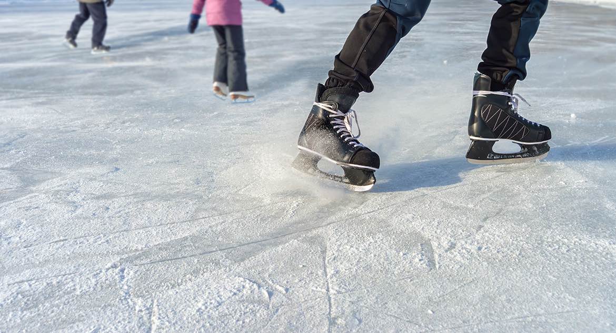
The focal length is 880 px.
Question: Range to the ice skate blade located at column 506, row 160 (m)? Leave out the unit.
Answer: 2.76

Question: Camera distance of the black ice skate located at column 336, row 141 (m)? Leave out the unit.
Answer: 2.59

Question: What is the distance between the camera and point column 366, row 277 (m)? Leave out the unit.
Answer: 2.07

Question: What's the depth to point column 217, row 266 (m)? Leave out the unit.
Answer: 2.12

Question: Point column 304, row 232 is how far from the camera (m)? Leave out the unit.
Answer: 2.29

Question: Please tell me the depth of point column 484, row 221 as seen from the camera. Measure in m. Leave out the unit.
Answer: 2.32

